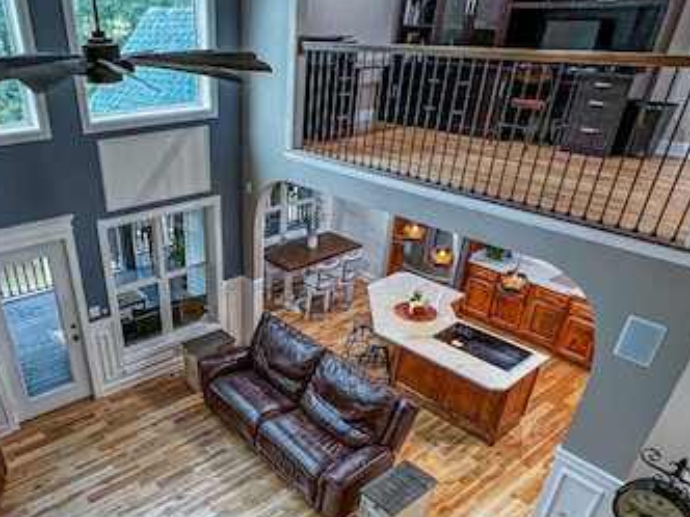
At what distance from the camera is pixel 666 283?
3688 mm

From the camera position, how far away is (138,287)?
5.84 m

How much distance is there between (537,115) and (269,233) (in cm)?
428

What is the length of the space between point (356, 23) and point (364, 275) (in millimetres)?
3775

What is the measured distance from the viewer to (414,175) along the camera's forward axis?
4.83 m

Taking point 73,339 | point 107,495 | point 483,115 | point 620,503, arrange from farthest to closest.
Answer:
1. point 483,115
2. point 73,339
3. point 107,495
4. point 620,503

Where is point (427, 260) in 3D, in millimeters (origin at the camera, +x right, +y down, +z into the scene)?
(1146, 115, 8868)

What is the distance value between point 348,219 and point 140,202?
4.33 meters

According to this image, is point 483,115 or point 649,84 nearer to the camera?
point 649,84

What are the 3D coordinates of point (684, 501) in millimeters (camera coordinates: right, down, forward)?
(1650, 1245, 2944)

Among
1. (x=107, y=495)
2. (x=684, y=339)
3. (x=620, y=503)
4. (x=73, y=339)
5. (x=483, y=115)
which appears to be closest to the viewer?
(x=620, y=503)

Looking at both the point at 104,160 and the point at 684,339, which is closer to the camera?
the point at 684,339

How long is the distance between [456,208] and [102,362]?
13.1ft

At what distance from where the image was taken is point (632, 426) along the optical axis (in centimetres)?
400

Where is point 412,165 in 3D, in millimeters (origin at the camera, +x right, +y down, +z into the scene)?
(515, -764, 5170)

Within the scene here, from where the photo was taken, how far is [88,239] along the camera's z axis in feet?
17.0

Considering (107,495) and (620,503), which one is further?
(107,495)

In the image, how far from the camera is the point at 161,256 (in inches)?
232

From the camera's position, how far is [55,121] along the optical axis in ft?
15.5

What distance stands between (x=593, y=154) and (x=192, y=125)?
385 cm

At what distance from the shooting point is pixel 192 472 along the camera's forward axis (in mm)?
4816

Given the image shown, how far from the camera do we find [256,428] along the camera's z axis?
5012mm

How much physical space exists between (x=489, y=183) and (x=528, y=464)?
9.59 ft
